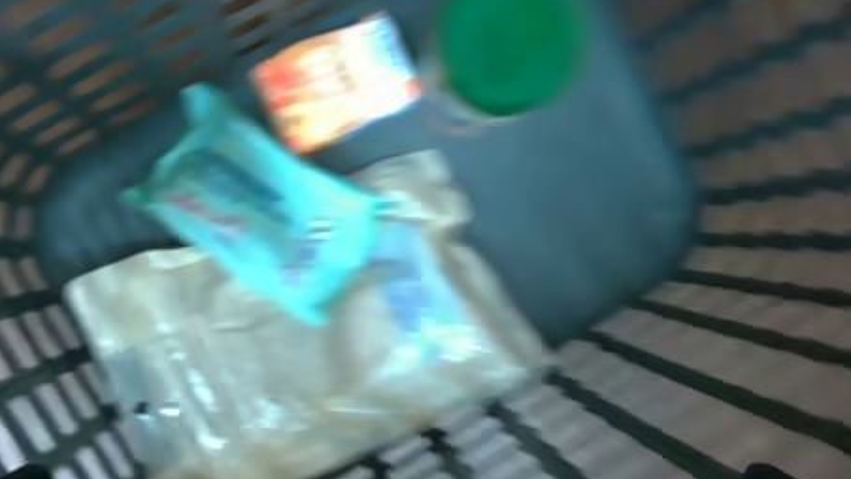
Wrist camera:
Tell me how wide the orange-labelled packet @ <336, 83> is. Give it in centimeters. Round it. 6 cm
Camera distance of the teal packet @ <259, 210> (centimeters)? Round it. 33 cm
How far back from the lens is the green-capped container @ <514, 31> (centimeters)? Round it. 29 cm
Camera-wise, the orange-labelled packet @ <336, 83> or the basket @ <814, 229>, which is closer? the basket
